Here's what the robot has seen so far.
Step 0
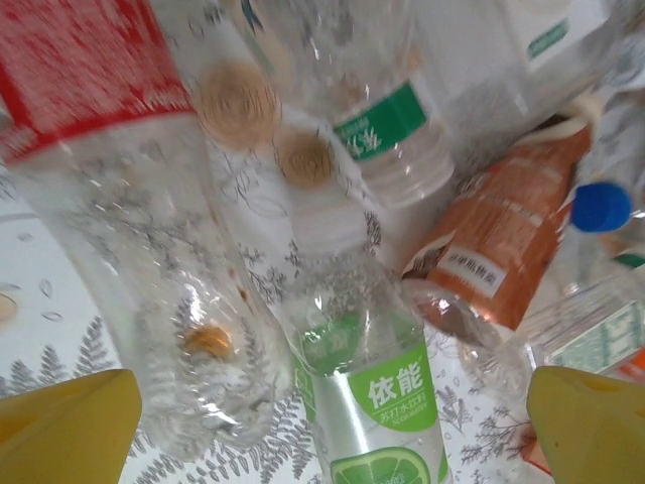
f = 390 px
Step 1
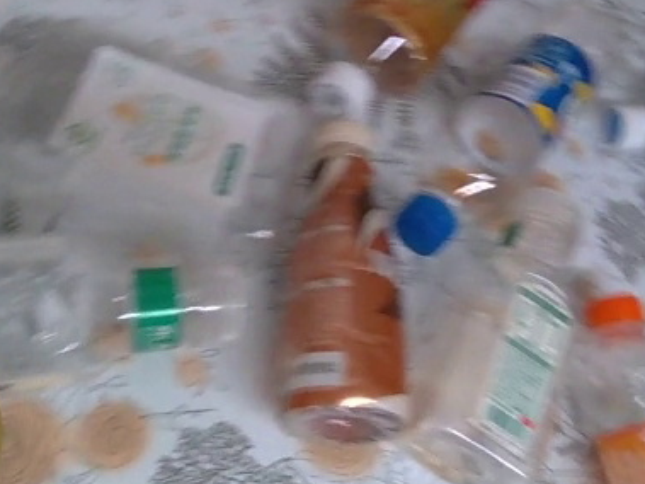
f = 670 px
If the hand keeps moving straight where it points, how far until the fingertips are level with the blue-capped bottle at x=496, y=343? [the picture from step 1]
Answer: 165 mm or so.
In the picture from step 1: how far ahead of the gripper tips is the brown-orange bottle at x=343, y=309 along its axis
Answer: 158 mm from the fingertips.
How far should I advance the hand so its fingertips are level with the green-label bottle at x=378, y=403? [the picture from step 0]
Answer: 47 mm from the fingertips.
